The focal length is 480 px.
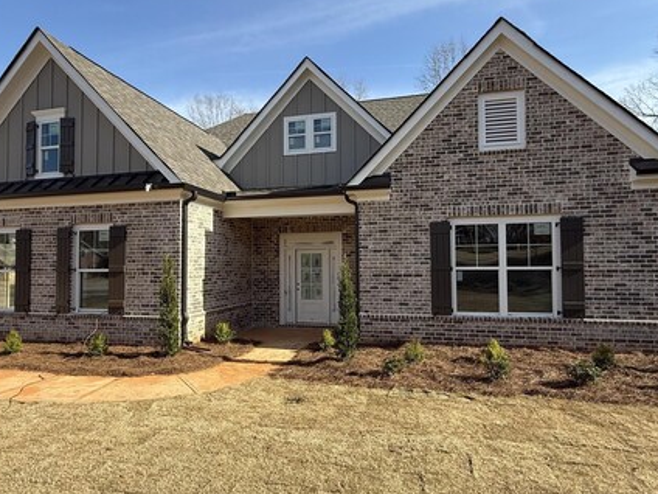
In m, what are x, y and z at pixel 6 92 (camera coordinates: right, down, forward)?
(-7.95, -3.81, 11.81)

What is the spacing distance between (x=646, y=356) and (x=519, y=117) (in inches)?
193

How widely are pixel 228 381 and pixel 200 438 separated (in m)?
2.50

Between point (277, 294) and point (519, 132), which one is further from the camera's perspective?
point (277, 294)

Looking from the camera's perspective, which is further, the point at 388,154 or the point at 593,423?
the point at 388,154

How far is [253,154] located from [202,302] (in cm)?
449

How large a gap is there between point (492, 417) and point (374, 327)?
4.35m

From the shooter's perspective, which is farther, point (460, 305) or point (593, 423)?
point (460, 305)

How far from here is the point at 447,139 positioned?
9.81 meters

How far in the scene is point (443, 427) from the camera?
17.8 ft

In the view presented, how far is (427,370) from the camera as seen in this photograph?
7.80 m

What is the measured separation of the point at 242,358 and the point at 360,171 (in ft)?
14.8

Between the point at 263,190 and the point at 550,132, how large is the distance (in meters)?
6.98

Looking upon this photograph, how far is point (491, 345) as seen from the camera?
25.9 feet

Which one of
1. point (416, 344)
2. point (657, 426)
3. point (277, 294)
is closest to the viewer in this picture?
point (657, 426)

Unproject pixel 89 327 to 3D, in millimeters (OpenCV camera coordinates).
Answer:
(-5300, 1769, 10526)

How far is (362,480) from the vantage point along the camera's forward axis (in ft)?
13.6

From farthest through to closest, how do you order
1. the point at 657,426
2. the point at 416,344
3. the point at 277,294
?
the point at 277,294 > the point at 416,344 > the point at 657,426

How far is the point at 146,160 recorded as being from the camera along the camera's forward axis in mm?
10689

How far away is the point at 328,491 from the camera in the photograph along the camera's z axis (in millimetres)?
3929

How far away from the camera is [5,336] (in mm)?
11094

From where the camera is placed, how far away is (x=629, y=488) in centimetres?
402

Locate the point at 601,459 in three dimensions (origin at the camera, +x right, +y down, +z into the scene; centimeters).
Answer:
(261, 203, 461)
